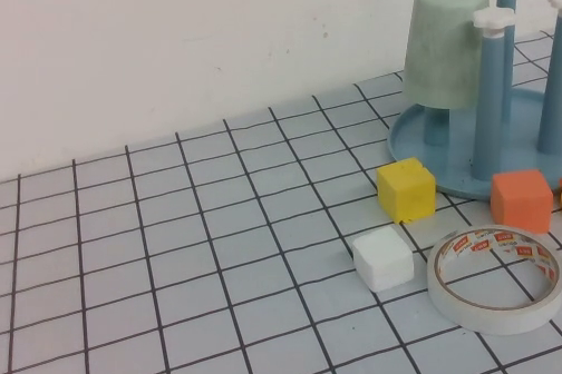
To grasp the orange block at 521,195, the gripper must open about 0.04 m.
